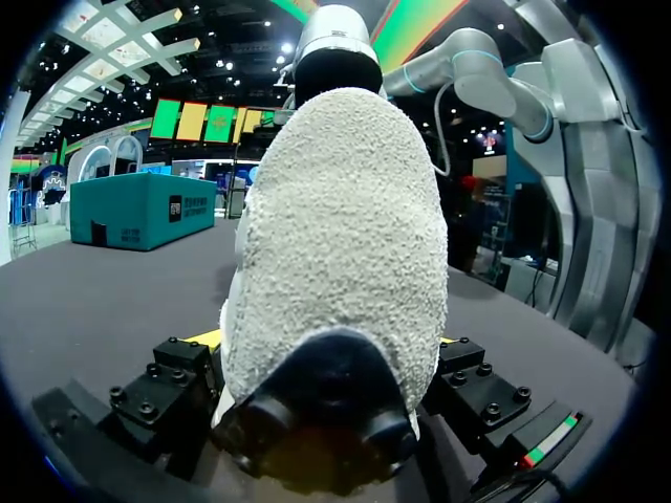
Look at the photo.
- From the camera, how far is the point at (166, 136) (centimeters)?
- around 390.3 cm
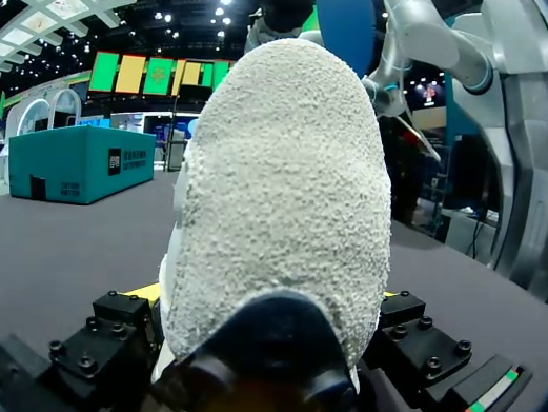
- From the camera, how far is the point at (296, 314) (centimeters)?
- around 4.6 cm
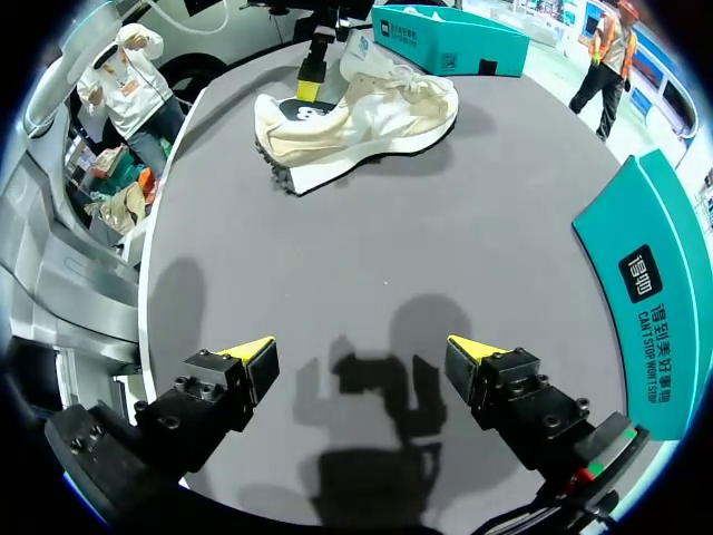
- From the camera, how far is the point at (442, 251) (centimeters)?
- around 22.7 cm
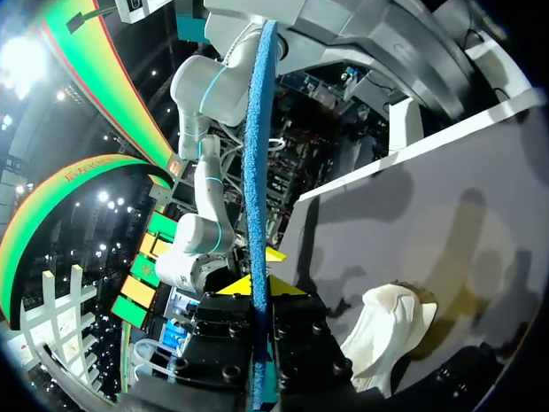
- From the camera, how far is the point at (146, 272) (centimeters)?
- around 486.1 cm
